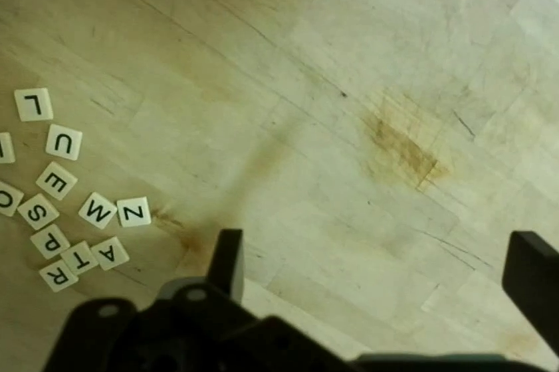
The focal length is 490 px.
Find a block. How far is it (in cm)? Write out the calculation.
Pixel: (32, 98)
Endpoints: (17, 106), (51, 103)
Size in pixels = √((51 - 17)² + (106 - 103)²) = 34 px
Actual size ≈ 2.0 cm
Depth = focal length · actual size / size in pixels = 490 · 2.0 / 34 = 28.8 cm
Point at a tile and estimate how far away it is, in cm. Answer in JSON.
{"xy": [2, 198], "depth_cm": 30.5}
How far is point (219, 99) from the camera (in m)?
0.299
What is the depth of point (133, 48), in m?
0.287
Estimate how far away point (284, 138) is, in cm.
30.9
